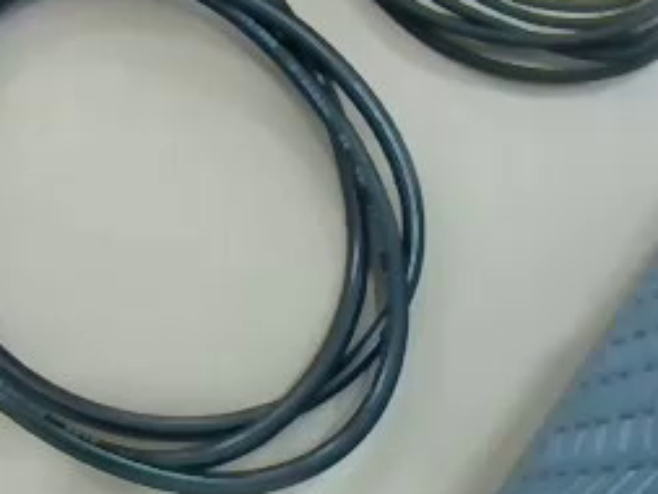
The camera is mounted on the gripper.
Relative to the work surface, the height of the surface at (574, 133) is 0 inches.
